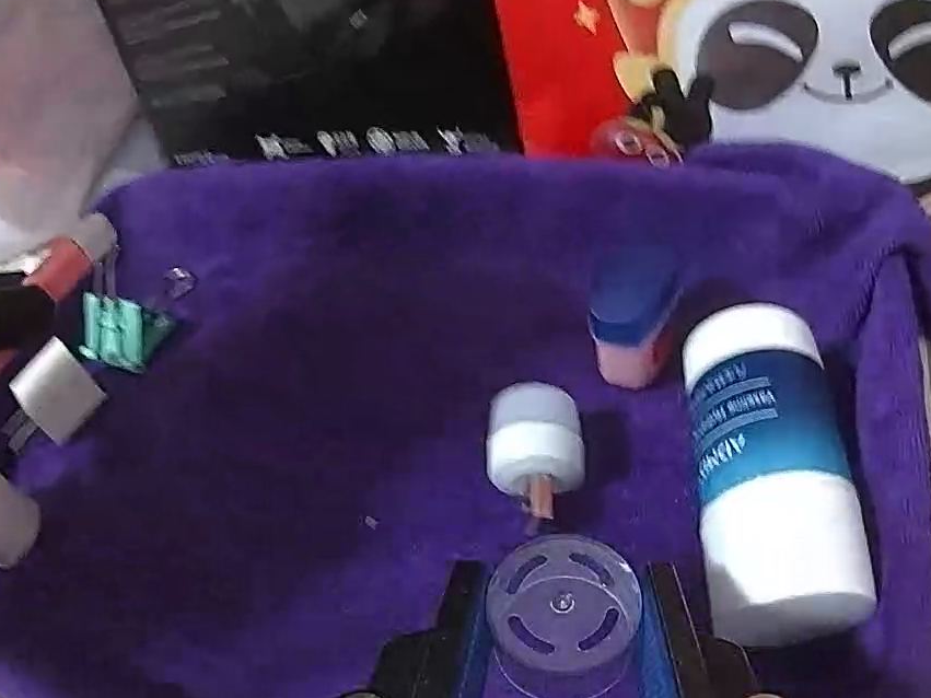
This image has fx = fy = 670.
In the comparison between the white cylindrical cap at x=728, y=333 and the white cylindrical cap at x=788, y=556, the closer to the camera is the white cylindrical cap at x=788, y=556.
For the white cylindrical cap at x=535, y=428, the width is one inch.
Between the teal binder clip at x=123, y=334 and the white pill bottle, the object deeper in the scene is the teal binder clip.
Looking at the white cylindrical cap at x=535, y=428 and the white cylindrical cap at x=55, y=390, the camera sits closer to the white cylindrical cap at x=535, y=428.
